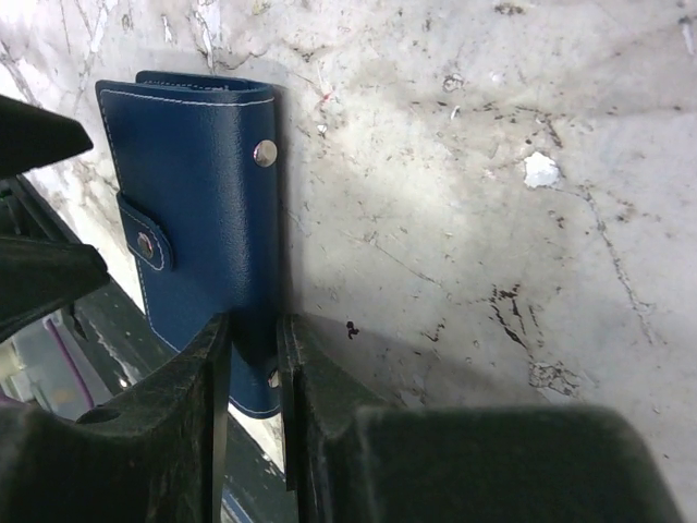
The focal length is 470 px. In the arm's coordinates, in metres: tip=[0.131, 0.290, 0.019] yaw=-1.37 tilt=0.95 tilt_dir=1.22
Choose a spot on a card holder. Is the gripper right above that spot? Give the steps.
Card holder: pixel (190, 122)
Where the gripper would land: (257, 322)
Error right in the picture ~ -0.011 m
Error up in the picture ~ 0.061 m
Picture right, in the arm's axes = (cos(yaw), sin(yaw)) = (cos(-1.37), sin(-1.37)) = (0.199, -0.980)
Picture up, in the arm's axes = (-sin(yaw), cos(yaw)) = (0.980, 0.199)
Move = error right * picture right + error up * picture up = -0.011 * (0.199, -0.980) + 0.061 * (0.980, 0.199) = (0.058, 0.023) m
Goal = tip + move = (0.131, 0.290) + (0.058, 0.023) = (0.189, 0.313) m
Length of the move = sqrt(0.058**2 + 0.023**2) = 0.062 m
Lined up (within 0.02 m)? 0.062 >= 0.02, so no
